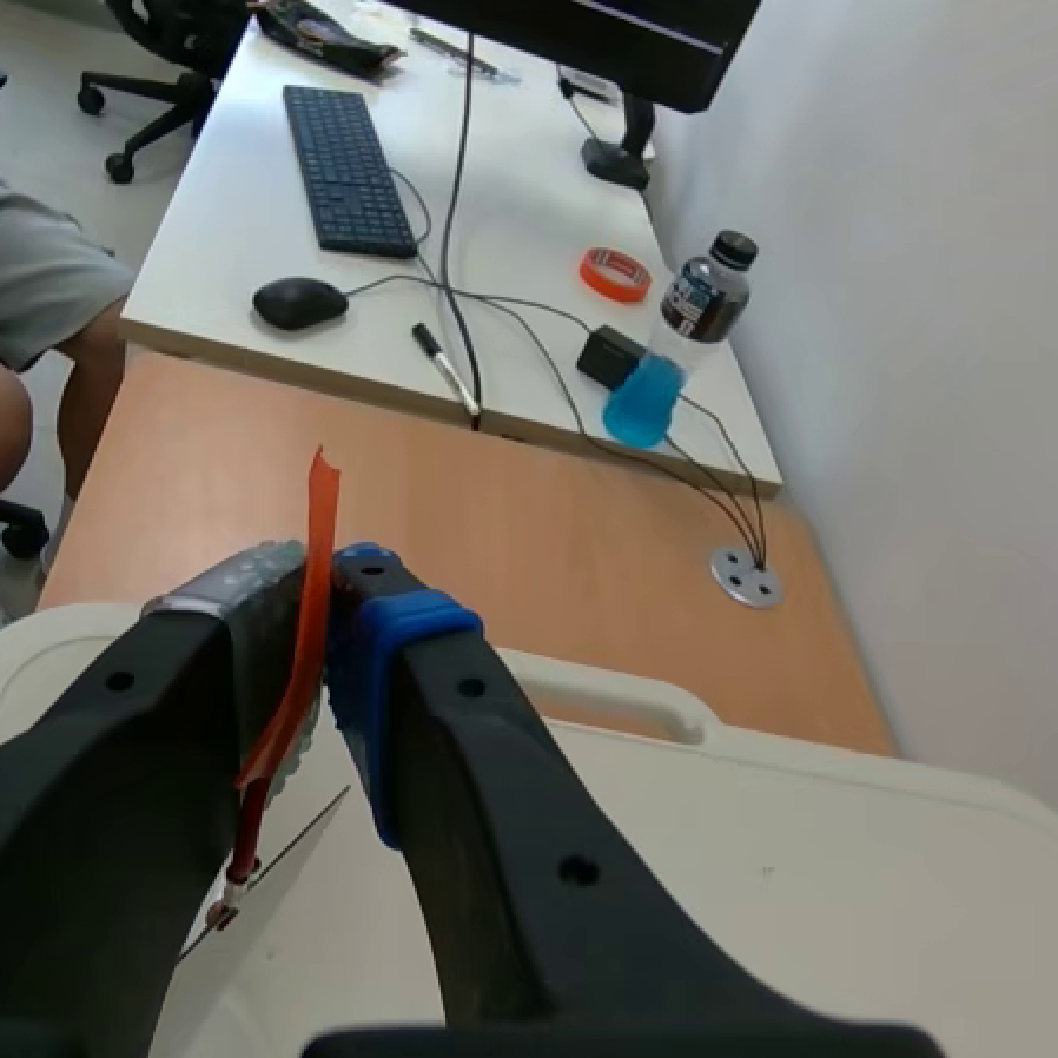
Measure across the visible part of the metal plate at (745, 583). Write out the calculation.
Physical size ≈ 7.5 cm
Opposite edges: (712, 556), (782, 599)
Size in pixels = sqrt((782 - 712)^2 + (599 - 556)^2) = 82 px
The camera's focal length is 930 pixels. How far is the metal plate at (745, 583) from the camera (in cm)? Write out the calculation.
Depth = focal length * physical size / size in pixels = 930 * 7.5 / 82 = 85.1 cm
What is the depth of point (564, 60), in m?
1.140
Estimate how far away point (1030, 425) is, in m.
0.699
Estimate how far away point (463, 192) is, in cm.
119.5
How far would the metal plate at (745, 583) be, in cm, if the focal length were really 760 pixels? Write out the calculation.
Depth = focal length * physical size / size in pixels = 760 * 7.5 / 82 = 69.5 cm
